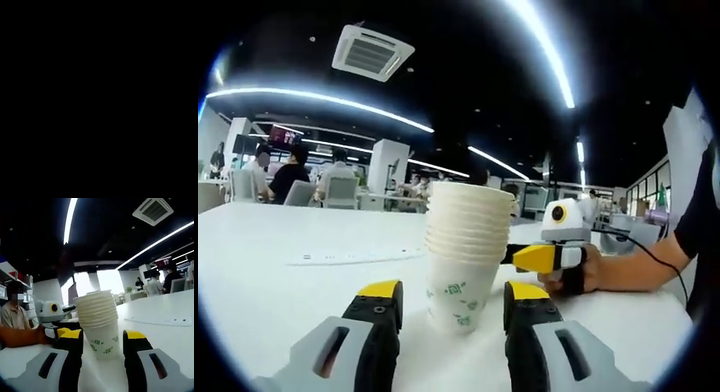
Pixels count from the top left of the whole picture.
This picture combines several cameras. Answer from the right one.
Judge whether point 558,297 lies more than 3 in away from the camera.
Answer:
Yes.
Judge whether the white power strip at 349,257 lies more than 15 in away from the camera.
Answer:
No.
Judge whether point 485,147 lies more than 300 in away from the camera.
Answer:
No.
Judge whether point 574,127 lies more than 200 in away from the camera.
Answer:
No.
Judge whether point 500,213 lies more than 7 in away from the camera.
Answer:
No.
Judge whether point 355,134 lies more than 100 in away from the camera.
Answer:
Yes.
